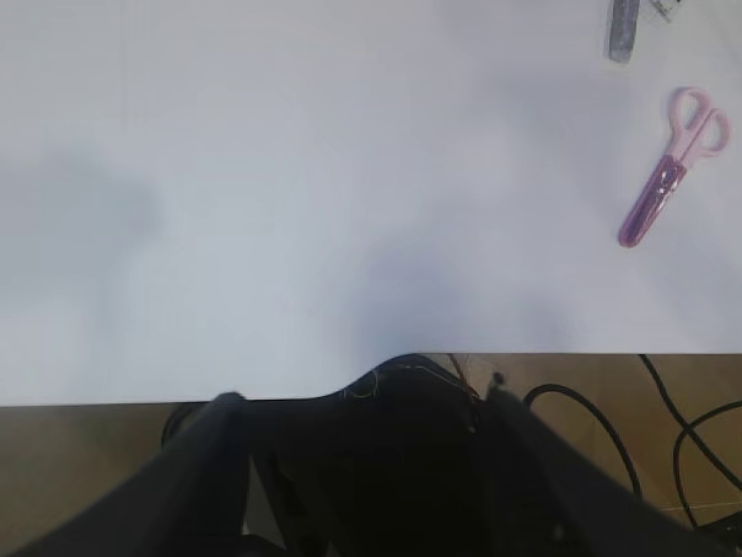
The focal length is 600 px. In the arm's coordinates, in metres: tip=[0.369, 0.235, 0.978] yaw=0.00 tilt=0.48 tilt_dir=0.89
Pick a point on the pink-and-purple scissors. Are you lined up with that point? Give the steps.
Pink-and-purple scissors: at (670, 166)
Spot straight below the gripper: (237, 333)
Error right in the picture ≈ 0.287 m
Error up in the picture ≈ 0.106 m
Picture right, in the arm's axes = (cos(yaw), sin(yaw)) = (cos(0.00), sin(0.00)) = (1.000, 0.000)
Picture up, in the arm's axes = (-sin(yaw), cos(yaw)) = (0.000, 1.000)
Move = error right * picture right + error up * picture up = 0.287 * (1.000, 0.000) + 0.106 * (0.000, 1.000) = (0.287, 0.106) m
New position = tip + move = (0.369, 0.235) + (0.287, 0.106) = (0.656, 0.341) m
Length of the move = sqrt(0.287^2 + 0.106^2) = 0.306 m
Lined up (within 0.02 m)? 0.306 >= 0.02, so no
